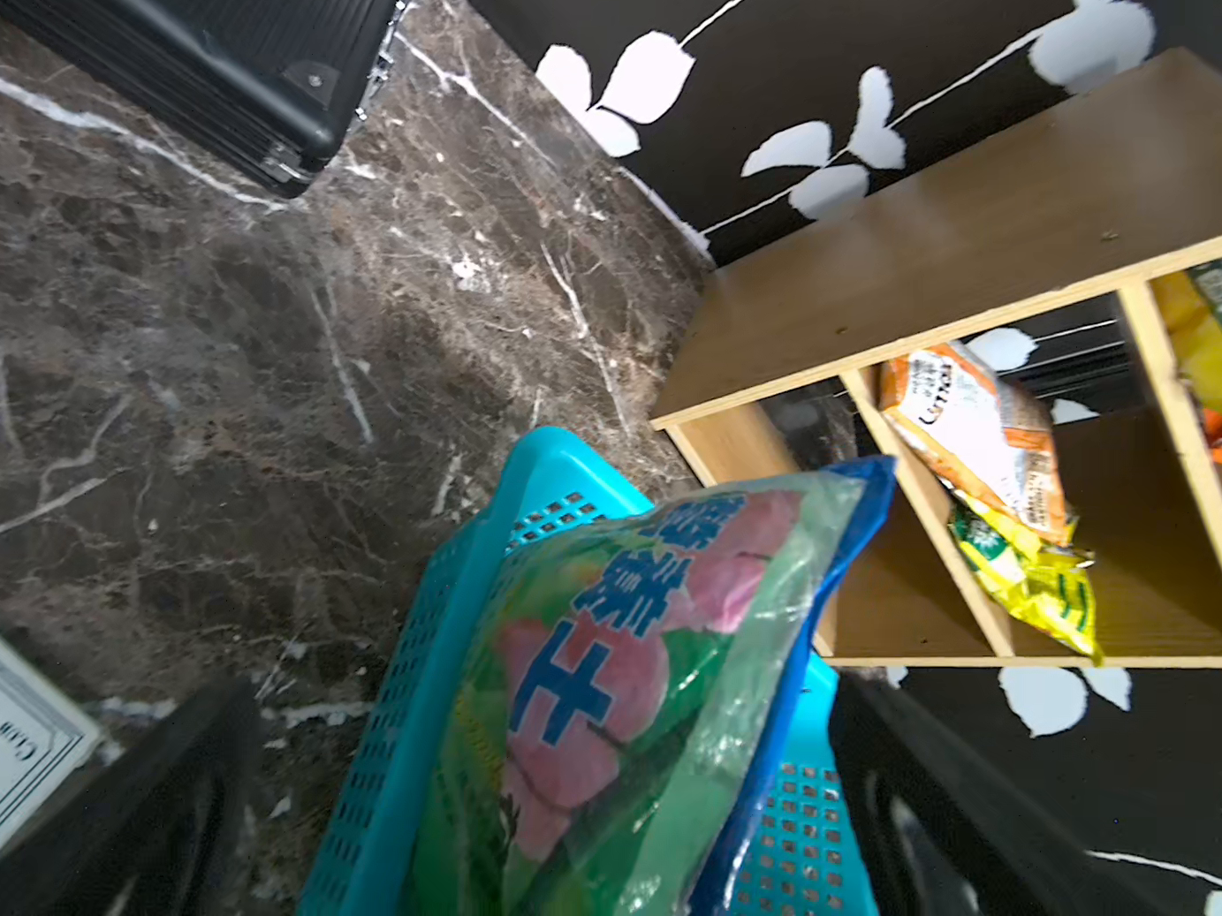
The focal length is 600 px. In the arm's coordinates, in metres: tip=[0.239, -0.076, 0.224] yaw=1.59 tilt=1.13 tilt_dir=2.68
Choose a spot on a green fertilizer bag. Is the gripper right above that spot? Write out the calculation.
Green fertilizer bag: pixel (606, 748)
Going straight down, the gripper lands at: (163, 693)
Offset right in the image ~ 0.037 m
Offset up in the image ~ -0.008 m
Image right, in the arm's axes = (cos(yaw), sin(yaw)) = (cos(1.59), sin(1.59)) = (-0.019, 1.000)
Image up, in the arm's axes = (-sin(yaw), cos(yaw)) = (-1.000, -0.019)
Move = offset right * image right + offset up * image up = 0.037 * (-0.019, 1.000) + (-0.008) * (-1.000, -0.019) = (0.007, 0.037) m
Goal = tip + move = (0.239, -0.076) + (0.007, 0.037) = (0.246, -0.039) m
Distance to move = sqrt(0.007**2 + 0.037**2) = 0.038 m
Lined up (within 0.02 m)? 0.038 >= 0.02, so no
